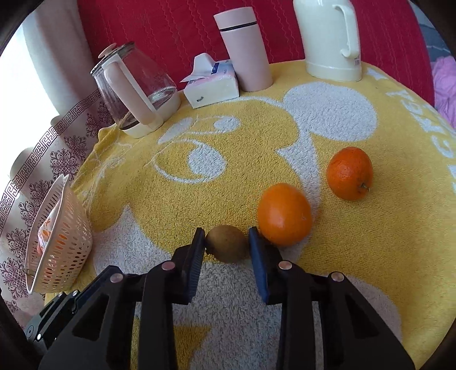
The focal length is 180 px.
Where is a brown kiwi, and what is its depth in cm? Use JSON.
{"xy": [225, 242], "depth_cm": 11.0}
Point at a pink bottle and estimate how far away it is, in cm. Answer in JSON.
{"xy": [255, 77], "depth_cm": 26.1}
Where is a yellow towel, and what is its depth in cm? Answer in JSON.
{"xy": [205, 168], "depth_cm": 18.9}
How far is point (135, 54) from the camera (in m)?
0.229
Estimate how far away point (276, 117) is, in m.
0.197
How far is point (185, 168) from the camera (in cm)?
19.9
